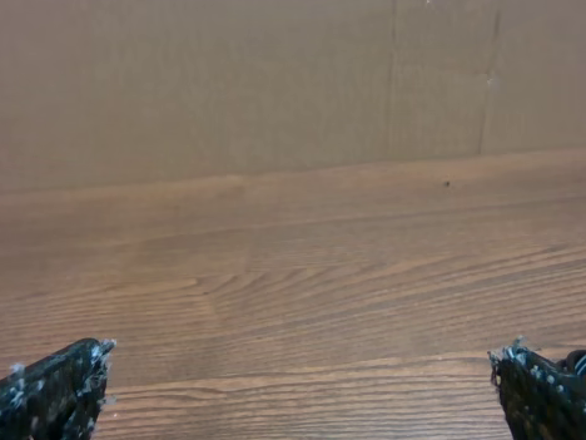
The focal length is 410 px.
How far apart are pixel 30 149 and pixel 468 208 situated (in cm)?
60.9

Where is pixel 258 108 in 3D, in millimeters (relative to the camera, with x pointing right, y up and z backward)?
(-48, 158, -581)

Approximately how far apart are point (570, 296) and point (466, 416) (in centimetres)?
16.1

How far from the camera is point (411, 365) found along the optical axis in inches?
11.48

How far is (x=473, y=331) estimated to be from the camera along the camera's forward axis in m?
0.312

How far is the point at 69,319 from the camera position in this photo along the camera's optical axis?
369mm

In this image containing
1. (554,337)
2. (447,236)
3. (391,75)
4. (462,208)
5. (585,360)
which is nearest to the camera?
(585,360)

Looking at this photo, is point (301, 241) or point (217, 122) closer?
point (301, 241)

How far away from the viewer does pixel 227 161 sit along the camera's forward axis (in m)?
0.617

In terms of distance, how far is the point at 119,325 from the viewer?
35.7 centimetres

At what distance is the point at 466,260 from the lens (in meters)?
0.391

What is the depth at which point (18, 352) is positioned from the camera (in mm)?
338

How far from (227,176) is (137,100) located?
0.161 metres

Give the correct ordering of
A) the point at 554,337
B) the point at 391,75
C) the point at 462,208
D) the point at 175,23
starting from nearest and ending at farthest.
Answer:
the point at 554,337 < the point at 462,208 < the point at 175,23 < the point at 391,75

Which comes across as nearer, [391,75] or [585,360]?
[585,360]

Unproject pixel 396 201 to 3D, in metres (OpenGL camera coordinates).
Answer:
(0.129, 0.023, -0.503)

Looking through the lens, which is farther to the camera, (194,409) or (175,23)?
(175,23)

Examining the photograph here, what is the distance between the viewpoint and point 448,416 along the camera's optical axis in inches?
10.03

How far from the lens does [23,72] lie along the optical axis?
551mm

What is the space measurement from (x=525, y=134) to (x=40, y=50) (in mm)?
697

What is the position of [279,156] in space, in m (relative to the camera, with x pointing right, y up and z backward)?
(-0.019, 0.096, -0.615)

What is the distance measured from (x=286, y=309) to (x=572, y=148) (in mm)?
530

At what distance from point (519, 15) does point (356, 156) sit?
0.939 feet
